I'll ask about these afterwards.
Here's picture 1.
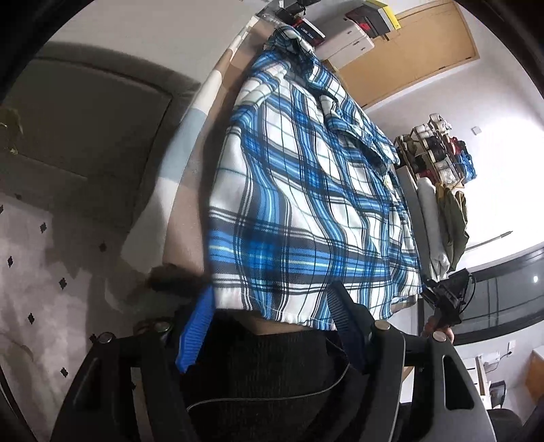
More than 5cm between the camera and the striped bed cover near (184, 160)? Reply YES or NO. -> YES
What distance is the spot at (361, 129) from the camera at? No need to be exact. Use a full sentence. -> The distance from the camera to the spot at (361, 129) is 39cm.
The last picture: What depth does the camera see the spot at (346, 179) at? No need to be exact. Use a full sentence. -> The spot at (346, 179) has a depth from the camera of 30cm.
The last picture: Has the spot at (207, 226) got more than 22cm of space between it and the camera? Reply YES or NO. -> NO
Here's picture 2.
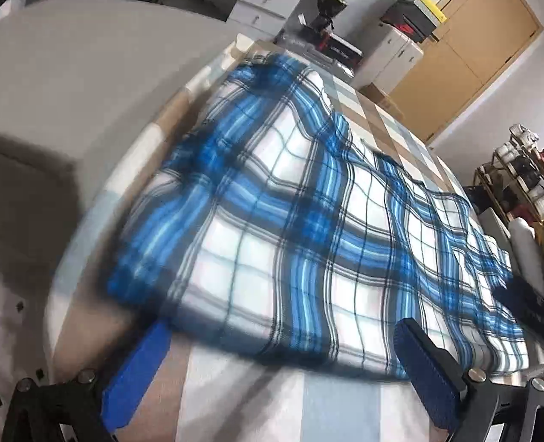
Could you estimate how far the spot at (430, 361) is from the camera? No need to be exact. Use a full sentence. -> The camera sees the spot at (430, 361) at a depth of 7cm.
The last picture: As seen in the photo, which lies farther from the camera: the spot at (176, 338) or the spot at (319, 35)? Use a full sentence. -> From the camera's viewpoint, the farther of the spot at (176, 338) and the spot at (319, 35) is the spot at (319, 35).
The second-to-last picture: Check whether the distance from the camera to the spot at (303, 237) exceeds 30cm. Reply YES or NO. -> NO
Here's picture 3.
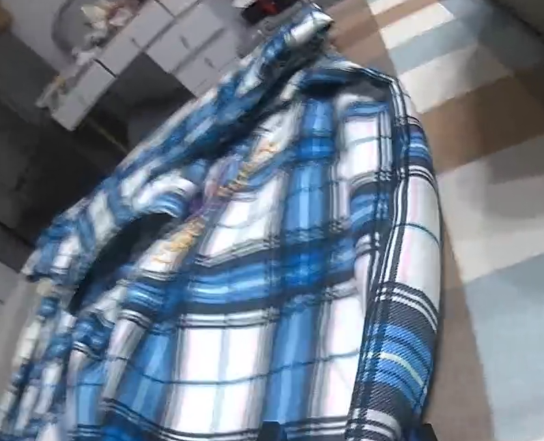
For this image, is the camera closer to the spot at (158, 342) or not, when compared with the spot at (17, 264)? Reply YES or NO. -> YES
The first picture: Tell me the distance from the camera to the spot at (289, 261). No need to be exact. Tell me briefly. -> The spot at (289, 261) appears at a camera distance of 15cm.
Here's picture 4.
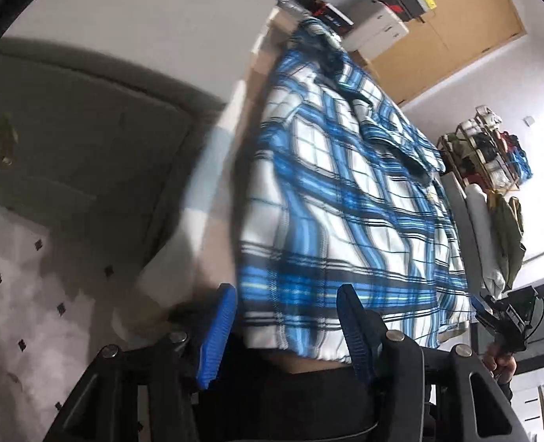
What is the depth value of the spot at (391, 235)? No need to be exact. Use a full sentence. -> The image puts the spot at (391, 235) at a depth of 25cm.
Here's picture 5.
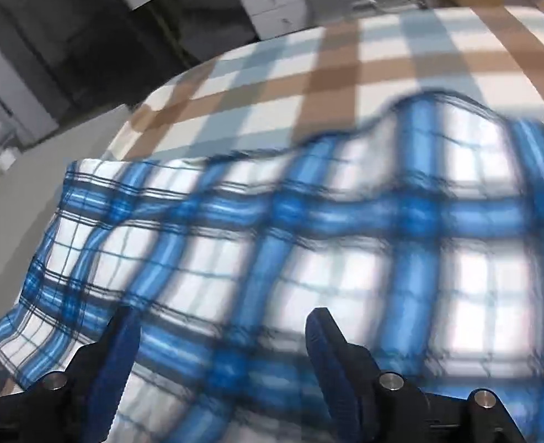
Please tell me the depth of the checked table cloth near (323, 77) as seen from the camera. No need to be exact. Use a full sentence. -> The range from the camera to the checked table cloth near (323, 77) is 38cm.
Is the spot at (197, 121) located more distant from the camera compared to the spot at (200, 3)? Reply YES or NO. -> NO
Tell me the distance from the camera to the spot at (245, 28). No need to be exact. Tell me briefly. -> The depth of the spot at (245, 28) is 157cm.
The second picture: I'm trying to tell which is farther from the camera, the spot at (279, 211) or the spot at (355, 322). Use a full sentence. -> Of the spot at (279, 211) and the spot at (355, 322), the more distant from the viewpoint is the spot at (279, 211).
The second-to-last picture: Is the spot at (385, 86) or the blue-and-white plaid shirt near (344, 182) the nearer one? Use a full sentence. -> For the spot at (385, 86) versus the blue-and-white plaid shirt near (344, 182), closer to the camera is the blue-and-white plaid shirt near (344, 182).
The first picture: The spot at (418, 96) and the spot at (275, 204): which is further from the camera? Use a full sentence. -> Between the spot at (275, 204) and the spot at (418, 96), the one that lies farther from the camera is the spot at (418, 96).
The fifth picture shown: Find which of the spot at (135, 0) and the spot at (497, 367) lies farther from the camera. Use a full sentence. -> In terms of distance to the camera, between the spot at (135, 0) and the spot at (497, 367) the larger belongs to the spot at (135, 0).
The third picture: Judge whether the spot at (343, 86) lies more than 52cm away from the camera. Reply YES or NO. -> NO
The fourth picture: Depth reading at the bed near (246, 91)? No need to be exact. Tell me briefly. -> The camera is separated from the bed near (246, 91) by 21cm.
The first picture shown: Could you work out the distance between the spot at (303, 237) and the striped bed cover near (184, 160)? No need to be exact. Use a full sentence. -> Taking depth into account, the spot at (303, 237) and the striped bed cover near (184, 160) are 10cm apart.
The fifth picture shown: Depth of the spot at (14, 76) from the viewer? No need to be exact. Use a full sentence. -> Seen from the camera, the spot at (14, 76) lies at a depth of 190cm.
